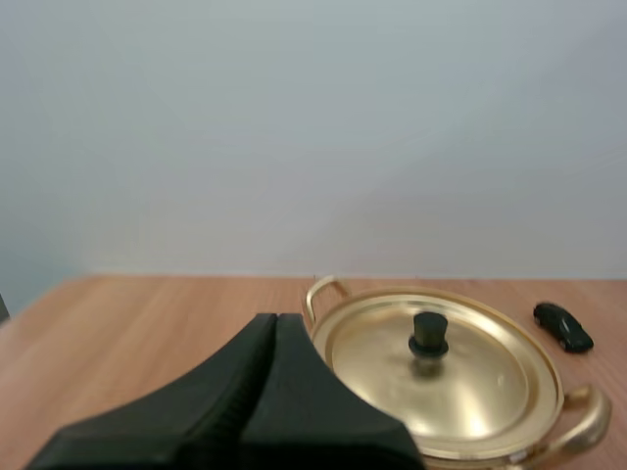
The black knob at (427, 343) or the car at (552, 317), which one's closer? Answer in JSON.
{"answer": "black knob"}

